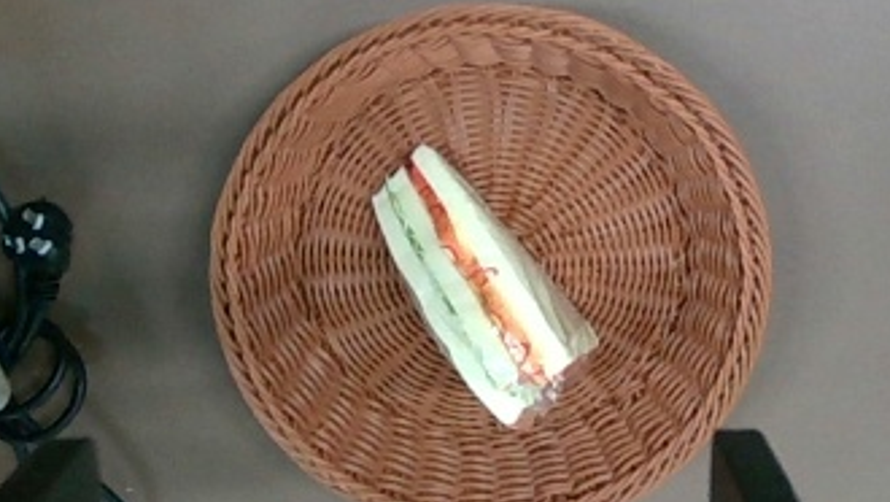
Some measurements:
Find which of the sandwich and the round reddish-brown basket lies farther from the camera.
The round reddish-brown basket.
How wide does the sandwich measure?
5.9 cm.
